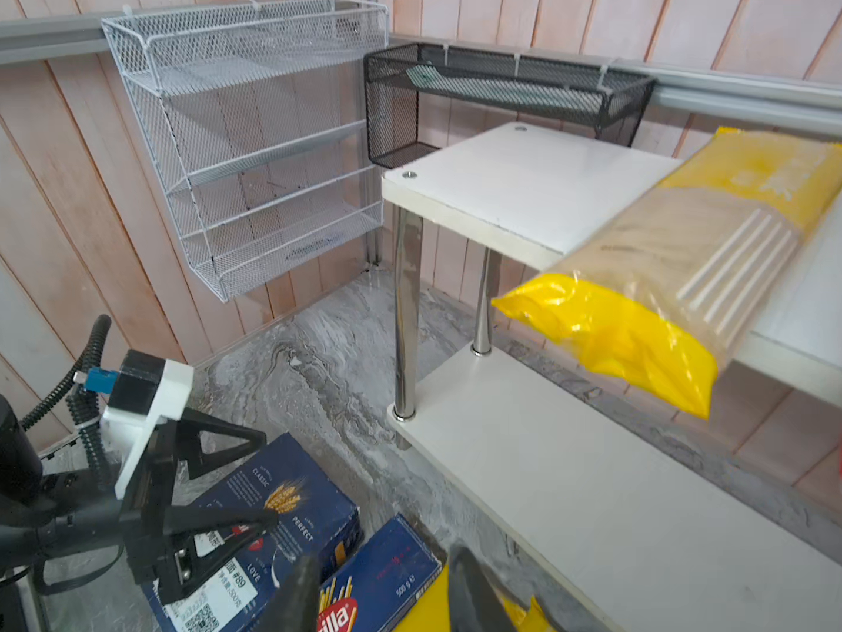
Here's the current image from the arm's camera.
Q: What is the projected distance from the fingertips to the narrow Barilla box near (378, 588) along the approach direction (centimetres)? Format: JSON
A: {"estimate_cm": 19.2}
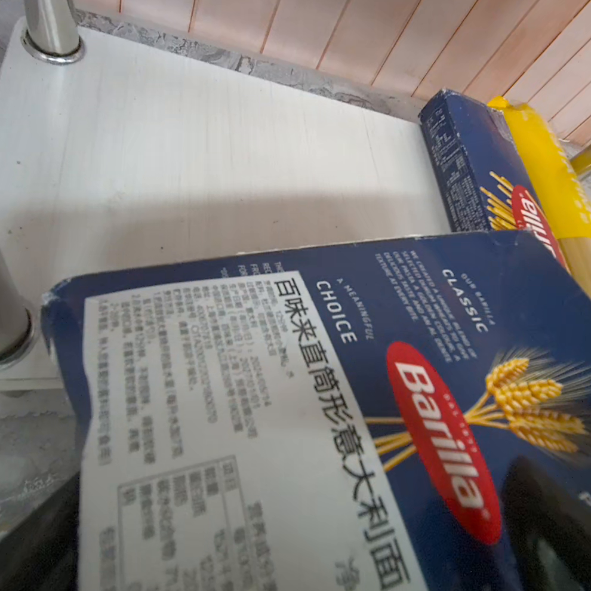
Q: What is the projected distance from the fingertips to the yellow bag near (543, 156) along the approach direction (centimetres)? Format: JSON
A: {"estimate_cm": 28.3}
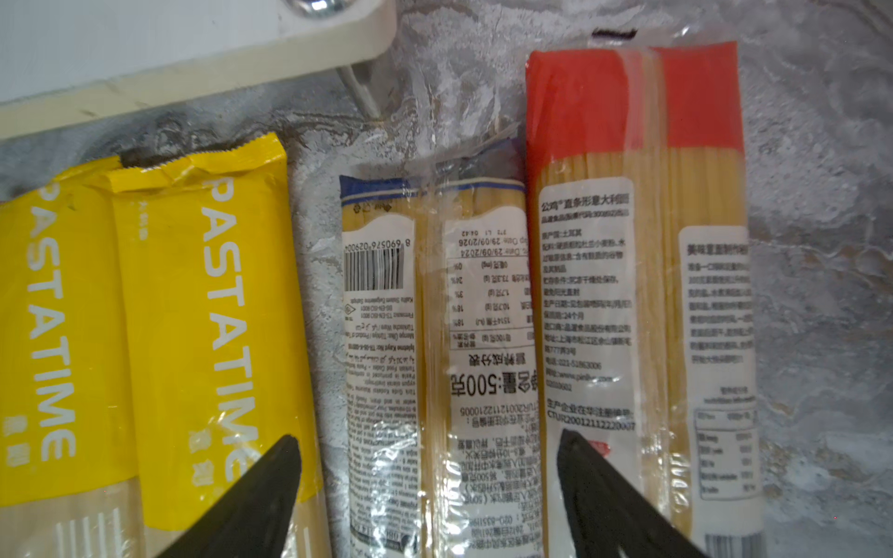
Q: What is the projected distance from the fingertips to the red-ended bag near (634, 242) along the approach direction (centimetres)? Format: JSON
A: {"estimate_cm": 5.4}
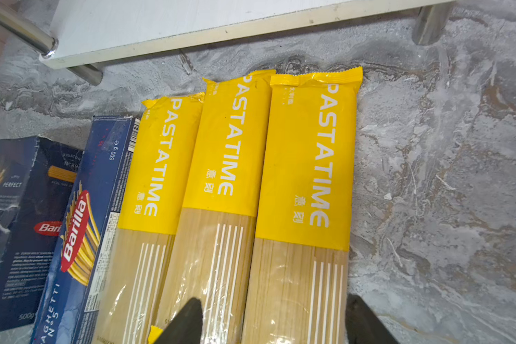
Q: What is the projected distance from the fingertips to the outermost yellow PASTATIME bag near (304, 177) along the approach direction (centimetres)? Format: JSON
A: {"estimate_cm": 12.6}
